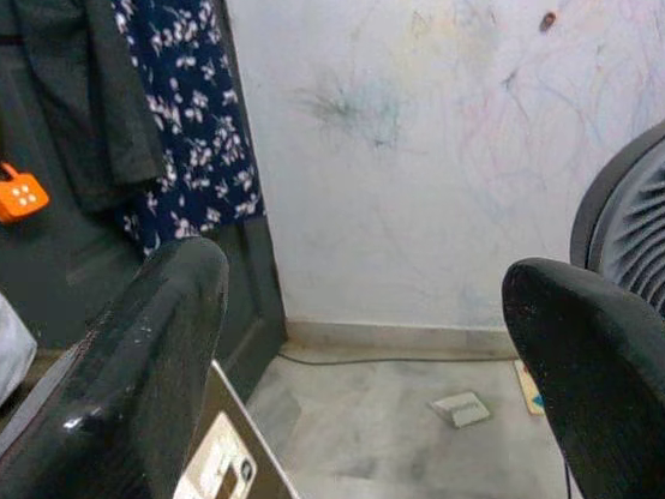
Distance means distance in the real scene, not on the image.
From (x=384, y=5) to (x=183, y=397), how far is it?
3.797ft

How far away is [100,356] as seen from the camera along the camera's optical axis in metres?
0.061

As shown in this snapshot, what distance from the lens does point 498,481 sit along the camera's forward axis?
3.198 ft

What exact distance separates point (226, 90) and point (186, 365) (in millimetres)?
1016

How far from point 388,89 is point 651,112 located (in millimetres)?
564

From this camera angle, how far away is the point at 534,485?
957mm

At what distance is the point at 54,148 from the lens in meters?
0.726

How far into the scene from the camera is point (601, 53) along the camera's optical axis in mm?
998

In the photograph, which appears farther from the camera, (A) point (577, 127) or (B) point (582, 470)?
(A) point (577, 127)

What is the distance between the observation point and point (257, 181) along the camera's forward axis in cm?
110.8

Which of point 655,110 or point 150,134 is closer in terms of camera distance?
point 150,134

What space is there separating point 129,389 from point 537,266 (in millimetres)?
73

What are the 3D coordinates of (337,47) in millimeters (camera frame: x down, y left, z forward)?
(-475, -12, 1140)

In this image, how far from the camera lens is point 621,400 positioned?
64mm

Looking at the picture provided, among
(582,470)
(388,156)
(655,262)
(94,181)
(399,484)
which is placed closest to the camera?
(582,470)

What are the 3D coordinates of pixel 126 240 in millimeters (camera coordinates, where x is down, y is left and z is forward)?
(-16, 362, 861)

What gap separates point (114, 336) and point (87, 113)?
2.468 feet

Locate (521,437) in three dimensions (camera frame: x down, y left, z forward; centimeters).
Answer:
(41.0, -41.3, 106.3)

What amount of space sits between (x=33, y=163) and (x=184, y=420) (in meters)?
0.749

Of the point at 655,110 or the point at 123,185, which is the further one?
the point at 655,110

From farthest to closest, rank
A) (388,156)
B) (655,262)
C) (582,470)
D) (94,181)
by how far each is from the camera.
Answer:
(388,156) → (94,181) → (655,262) → (582,470)

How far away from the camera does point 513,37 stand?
1.032 metres

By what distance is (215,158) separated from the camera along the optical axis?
102.3cm
